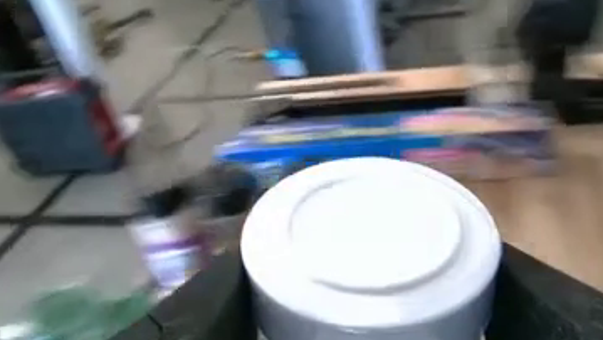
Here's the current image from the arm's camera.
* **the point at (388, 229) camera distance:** 0.095 metres
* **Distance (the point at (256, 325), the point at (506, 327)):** 0.041 metres
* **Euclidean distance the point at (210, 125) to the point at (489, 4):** 1.620 metres
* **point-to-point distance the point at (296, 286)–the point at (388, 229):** 0.020 metres
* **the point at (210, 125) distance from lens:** 2.591 metres
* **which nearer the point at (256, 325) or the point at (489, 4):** the point at (256, 325)
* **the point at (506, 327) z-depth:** 0.087 metres
